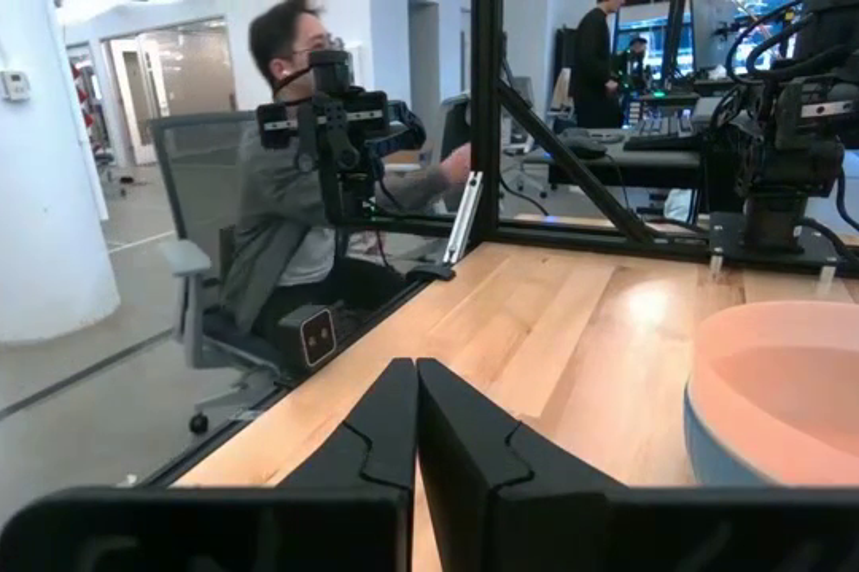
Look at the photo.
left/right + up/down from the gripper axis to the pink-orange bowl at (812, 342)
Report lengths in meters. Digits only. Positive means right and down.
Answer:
[+0.257, +0.084]
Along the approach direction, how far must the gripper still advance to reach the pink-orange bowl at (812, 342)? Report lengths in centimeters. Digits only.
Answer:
18.5
